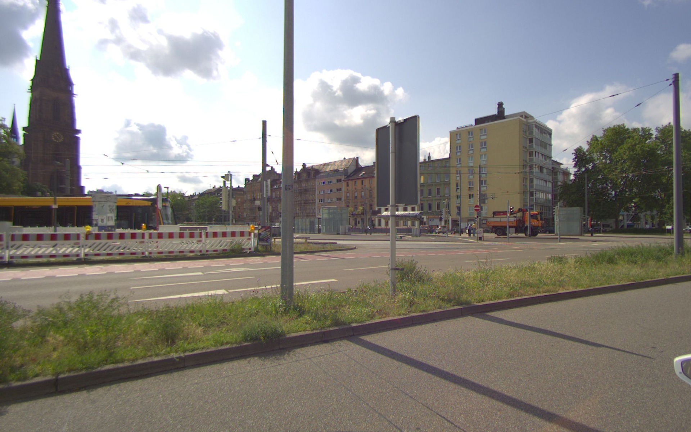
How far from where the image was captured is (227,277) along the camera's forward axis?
968 centimetres

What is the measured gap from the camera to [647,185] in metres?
63.5

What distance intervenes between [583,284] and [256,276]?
7.92 m

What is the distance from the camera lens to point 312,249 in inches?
713

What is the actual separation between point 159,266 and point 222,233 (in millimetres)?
4517

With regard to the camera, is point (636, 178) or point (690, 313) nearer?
point (690, 313)

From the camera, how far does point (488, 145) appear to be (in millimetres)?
76060

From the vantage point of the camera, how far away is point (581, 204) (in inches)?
2689

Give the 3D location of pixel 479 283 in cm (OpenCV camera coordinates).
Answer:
(278, 132, 750)

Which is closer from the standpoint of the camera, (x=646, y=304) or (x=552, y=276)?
(x=646, y=304)

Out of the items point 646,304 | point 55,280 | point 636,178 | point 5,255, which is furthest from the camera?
point 636,178

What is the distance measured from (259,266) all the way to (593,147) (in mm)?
77362

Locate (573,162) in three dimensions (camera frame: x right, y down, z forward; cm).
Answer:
(4676, -1127, 7352)

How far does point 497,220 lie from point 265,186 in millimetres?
42881

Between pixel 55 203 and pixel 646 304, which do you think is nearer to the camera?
pixel 646 304

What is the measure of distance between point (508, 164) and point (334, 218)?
4107 cm

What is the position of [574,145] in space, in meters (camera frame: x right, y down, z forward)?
(46.53, -14.35, 72.98)

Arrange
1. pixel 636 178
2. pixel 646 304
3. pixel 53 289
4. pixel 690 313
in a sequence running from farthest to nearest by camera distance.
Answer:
pixel 636 178 → pixel 53 289 → pixel 646 304 → pixel 690 313

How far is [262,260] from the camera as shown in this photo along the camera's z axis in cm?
1305

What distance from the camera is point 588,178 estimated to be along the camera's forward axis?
6808 centimetres

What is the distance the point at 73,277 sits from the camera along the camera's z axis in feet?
30.1

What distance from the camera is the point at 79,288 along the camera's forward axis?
797 centimetres

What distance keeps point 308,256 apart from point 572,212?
54.3 metres
